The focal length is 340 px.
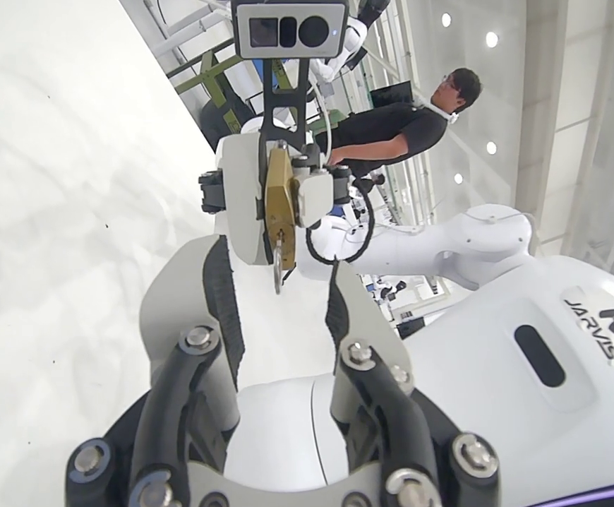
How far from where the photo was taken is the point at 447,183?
18.083 ft

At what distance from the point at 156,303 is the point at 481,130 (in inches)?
224.10

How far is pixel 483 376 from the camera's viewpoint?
0.360 meters

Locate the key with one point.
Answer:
(278, 277)

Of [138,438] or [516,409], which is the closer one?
[138,438]

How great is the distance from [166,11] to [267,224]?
3531 mm

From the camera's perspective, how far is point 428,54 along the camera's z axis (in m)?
5.148

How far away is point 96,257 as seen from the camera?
0.284m

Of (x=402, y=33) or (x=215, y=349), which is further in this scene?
(x=402, y=33)

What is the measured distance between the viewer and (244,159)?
0.499ft

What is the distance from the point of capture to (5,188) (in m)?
0.223

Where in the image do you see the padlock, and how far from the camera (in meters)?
(278,199), 0.137 meters

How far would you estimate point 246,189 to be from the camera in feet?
0.500

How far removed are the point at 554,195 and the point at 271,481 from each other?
5.095 meters

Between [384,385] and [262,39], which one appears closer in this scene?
[384,385]

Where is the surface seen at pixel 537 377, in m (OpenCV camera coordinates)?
(0.232, 0.124, 0.329)

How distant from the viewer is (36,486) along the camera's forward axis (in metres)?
0.168

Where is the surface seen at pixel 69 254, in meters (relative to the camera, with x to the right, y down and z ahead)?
(-0.188, 0.000, 0.257)

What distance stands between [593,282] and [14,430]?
1.713 feet
